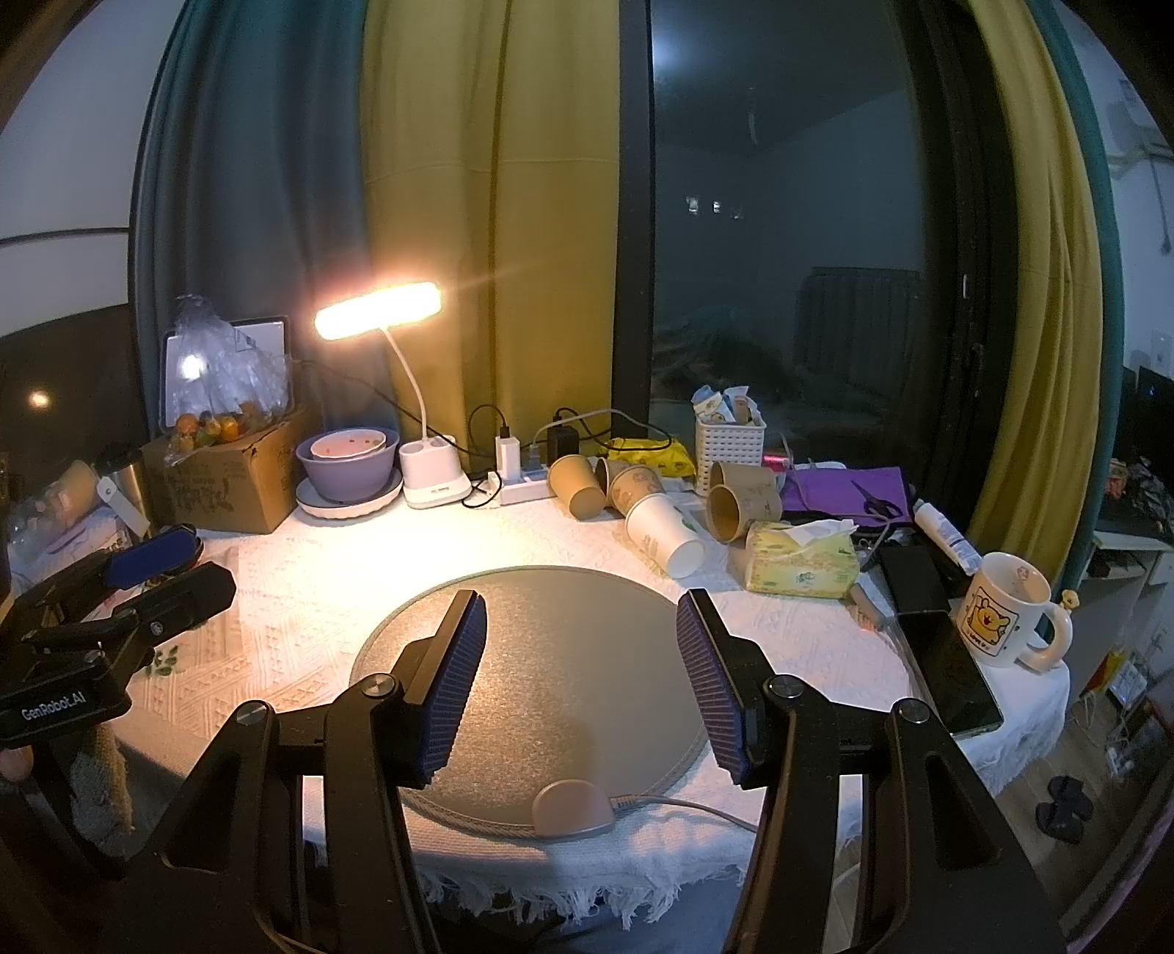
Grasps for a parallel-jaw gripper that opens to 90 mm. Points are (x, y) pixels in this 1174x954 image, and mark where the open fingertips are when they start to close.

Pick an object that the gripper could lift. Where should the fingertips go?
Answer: [[534, 773], [613, 859]]

